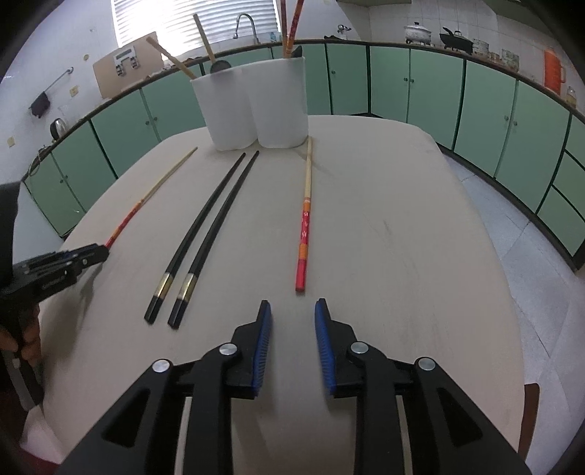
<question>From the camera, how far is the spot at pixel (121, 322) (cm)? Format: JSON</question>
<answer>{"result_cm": 13.2}</answer>
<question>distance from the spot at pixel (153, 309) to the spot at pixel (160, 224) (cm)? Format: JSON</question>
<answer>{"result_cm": 10.7}</answer>
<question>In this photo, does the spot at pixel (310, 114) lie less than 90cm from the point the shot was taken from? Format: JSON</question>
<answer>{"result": false}</answer>
